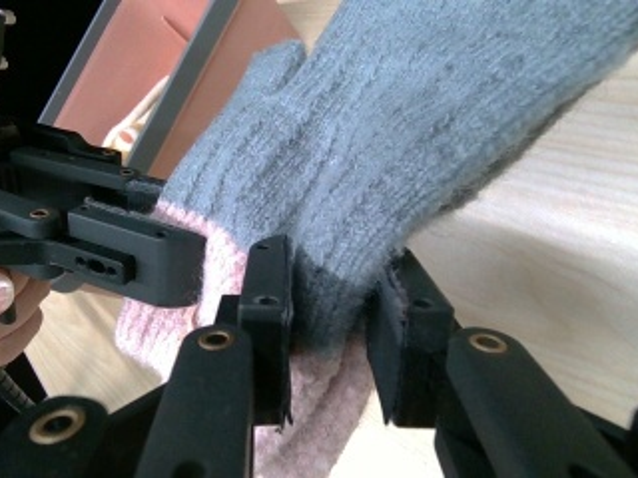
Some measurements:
How far is the spot at (373, 323) from where the picture was taken?
A) 3.6 inches
B) 6.5 inches
Answer: A) 3.6 inches
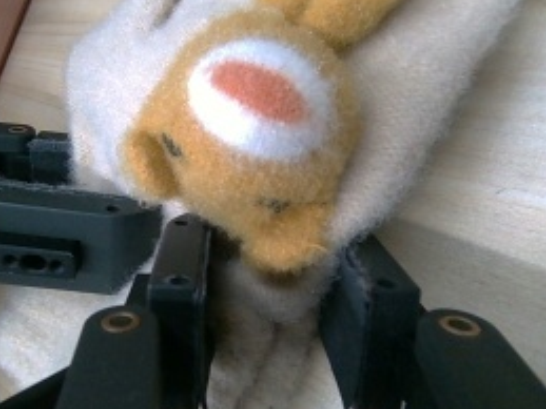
How far is the spot at (344, 226) from where the picture was taken?
A) 3.4 inches
B) 6.4 inches
Answer: A) 3.4 inches
